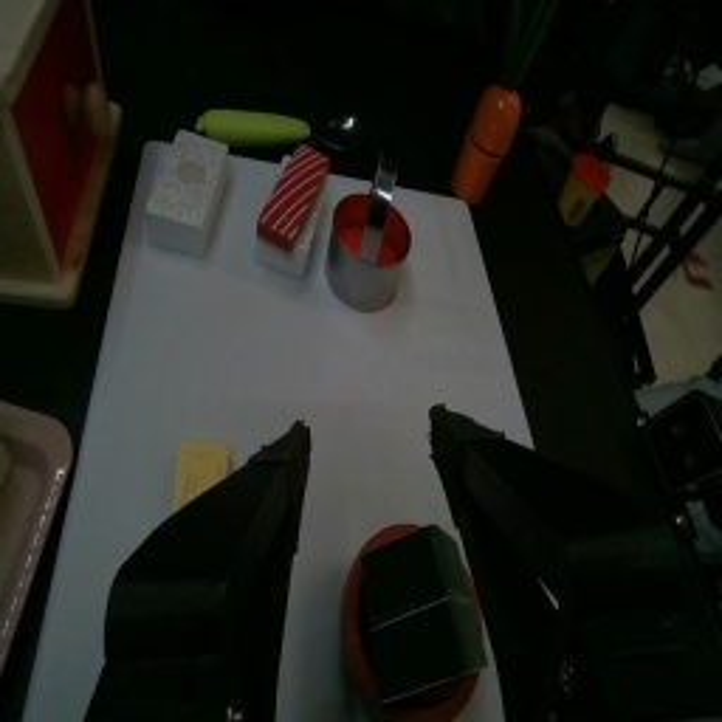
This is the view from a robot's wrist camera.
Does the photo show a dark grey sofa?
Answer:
No
Estimate the camera's range to the red bowl. Measure in inches. Don't guess: give NOT_FOUND if it isn't shown.
Answer:
7.6
If I'm looking through this camera, how far away is the spot at pixel (215, 238)? Measure in inches.
Answer:
12.5
